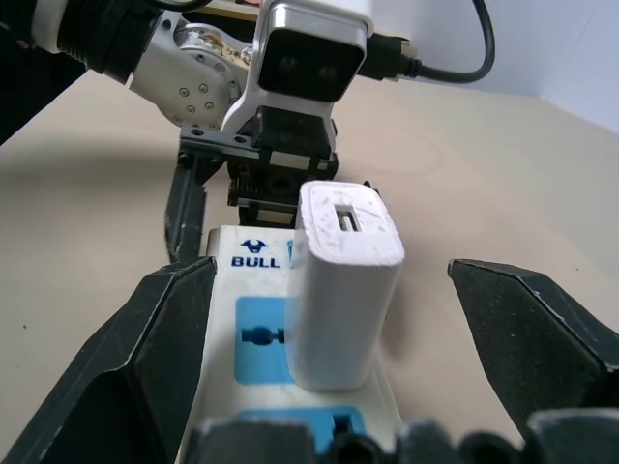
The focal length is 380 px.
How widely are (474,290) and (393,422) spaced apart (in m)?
0.048

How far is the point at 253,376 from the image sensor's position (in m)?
0.116

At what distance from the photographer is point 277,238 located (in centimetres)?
17.4

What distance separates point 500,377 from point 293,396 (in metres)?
0.057

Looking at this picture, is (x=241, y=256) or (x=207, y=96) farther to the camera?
(x=207, y=96)

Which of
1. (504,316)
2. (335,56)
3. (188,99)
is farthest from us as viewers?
(188,99)

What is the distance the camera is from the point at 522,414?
0.074 m

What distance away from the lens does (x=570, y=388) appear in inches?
2.46

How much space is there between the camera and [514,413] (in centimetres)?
7.7

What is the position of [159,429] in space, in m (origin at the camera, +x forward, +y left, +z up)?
(0.063, 0.024, -0.033)

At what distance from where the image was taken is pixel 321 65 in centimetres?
16.3

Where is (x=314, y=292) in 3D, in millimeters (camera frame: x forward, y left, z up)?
(99, -3, -16)

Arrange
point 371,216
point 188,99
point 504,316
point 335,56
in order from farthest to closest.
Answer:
1. point 188,99
2. point 335,56
3. point 371,216
4. point 504,316

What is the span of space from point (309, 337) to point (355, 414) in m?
0.027

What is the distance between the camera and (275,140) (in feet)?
0.576

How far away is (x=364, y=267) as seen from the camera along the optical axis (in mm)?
96

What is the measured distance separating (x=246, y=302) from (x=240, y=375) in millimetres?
29

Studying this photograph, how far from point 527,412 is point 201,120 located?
231 mm

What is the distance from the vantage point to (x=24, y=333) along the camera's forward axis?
144 millimetres

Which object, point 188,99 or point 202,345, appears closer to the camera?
point 202,345

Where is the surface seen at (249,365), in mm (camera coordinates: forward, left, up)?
(118, 17, -42)

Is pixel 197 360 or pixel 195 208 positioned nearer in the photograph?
pixel 197 360

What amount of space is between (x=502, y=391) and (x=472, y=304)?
0.79 inches
